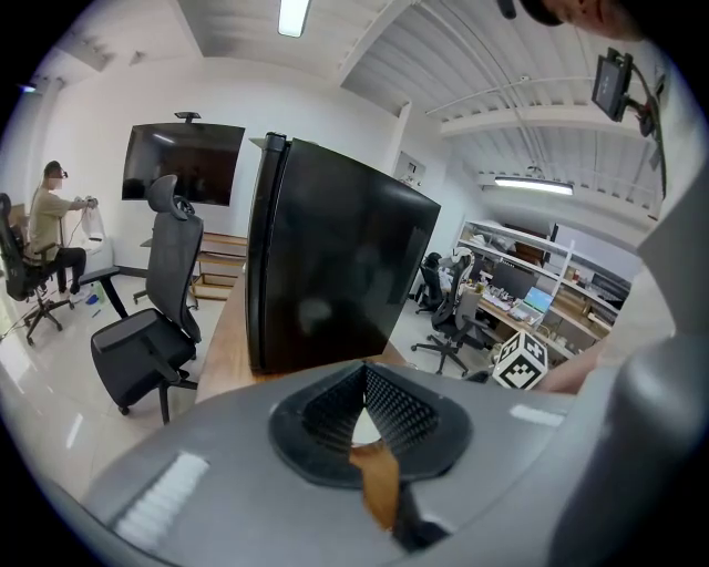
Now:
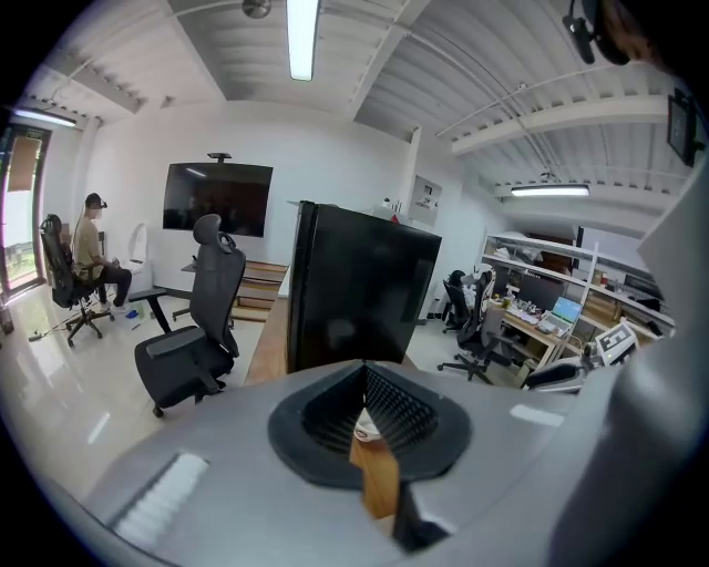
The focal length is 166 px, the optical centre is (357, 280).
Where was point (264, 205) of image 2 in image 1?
[232, 170]
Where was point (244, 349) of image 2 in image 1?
[205, 333]
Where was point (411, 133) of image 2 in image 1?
[400, 107]
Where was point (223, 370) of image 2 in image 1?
[184, 358]
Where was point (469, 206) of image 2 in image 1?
[450, 190]
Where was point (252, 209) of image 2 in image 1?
[221, 179]
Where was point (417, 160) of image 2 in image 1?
[403, 135]
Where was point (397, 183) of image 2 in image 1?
[380, 156]
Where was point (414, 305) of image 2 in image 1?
[403, 284]
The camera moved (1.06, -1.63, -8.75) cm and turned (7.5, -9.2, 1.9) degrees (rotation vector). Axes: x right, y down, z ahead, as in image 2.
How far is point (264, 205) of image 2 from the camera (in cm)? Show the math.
Same point in image 1: (232, 170)
Lens distortion: too large to triangulate
Depth by eye ≈ 140.8 cm
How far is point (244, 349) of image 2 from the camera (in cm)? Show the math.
Same point in image 1: (205, 333)
Lens distortion: too large to triangulate
Depth by eye ≈ 130.8 cm
